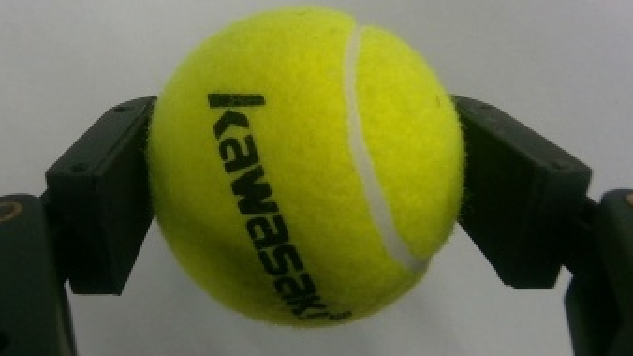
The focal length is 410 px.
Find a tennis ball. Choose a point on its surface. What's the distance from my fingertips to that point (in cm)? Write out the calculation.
Where the fingertips would meet: pixel (300, 162), depth ≈ 11.2 cm
Tennis ball: pixel (306, 139), depth ≈ 6.7 cm
Ahead = object depth − fingertip depth = 6.7 − 11.2 = -4.5 cm
Right of the fingertips ≈ -0.3 cm
Down from the fingertips ≈ -0.7 cm
Straight-line distance = √(ahead² + right² + down²) = √((-4.5)² + (-0.3)² + (-0.7)²) = 4.6 cm
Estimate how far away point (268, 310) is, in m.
0.079
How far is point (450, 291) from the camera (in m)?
0.151
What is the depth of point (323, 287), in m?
0.073
